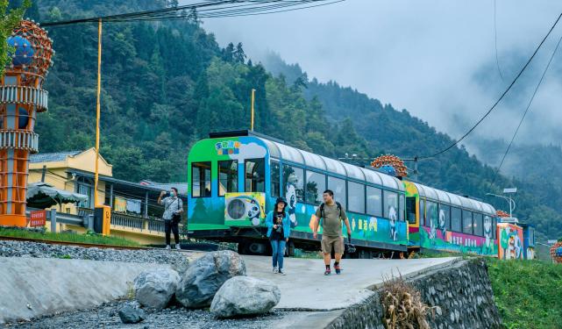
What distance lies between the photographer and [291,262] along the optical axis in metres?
19.0

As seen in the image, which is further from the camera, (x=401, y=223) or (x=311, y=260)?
(x=401, y=223)

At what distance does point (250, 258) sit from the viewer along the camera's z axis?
1959 centimetres

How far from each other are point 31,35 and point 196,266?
17361 mm

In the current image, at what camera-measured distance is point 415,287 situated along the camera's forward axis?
13.1m

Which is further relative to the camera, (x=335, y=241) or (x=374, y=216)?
(x=374, y=216)

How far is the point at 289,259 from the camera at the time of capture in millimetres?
20266

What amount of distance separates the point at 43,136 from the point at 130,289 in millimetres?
65409

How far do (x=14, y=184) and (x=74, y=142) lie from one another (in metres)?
52.5

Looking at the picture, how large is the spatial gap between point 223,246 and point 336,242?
49.0 ft

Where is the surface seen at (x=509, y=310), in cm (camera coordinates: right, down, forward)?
(573, 364, 2180)

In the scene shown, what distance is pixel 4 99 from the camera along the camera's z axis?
86.3 ft

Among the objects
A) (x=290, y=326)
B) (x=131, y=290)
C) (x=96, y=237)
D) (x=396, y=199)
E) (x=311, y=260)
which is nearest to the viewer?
(x=290, y=326)

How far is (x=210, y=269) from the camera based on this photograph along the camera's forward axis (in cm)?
1142

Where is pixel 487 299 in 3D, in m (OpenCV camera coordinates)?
(4.60, 3.02, 19.45)

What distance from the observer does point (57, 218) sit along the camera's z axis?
128ft

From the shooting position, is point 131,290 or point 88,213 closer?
point 131,290

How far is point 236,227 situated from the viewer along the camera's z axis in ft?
73.3

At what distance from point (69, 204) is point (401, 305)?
36.9 meters

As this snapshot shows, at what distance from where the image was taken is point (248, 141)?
22516 mm

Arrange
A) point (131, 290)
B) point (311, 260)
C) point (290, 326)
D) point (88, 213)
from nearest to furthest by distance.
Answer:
point (290, 326) → point (131, 290) → point (311, 260) → point (88, 213)

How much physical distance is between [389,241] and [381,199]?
1538 mm

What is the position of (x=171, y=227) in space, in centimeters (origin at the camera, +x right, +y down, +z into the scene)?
(-266, 153, 2114)
